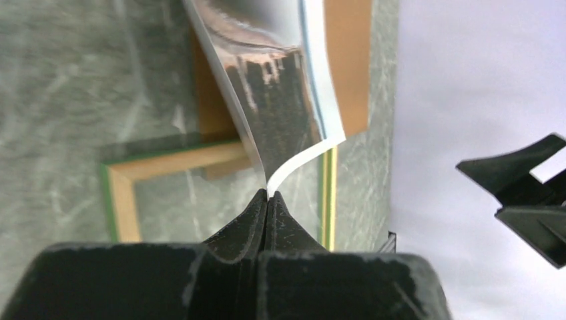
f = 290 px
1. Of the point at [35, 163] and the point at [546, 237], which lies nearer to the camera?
the point at [35, 163]
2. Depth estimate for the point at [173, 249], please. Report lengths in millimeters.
35 mm
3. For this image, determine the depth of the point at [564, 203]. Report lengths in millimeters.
325 mm
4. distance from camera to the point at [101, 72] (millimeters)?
216 mm
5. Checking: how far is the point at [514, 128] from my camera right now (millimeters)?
629 mm
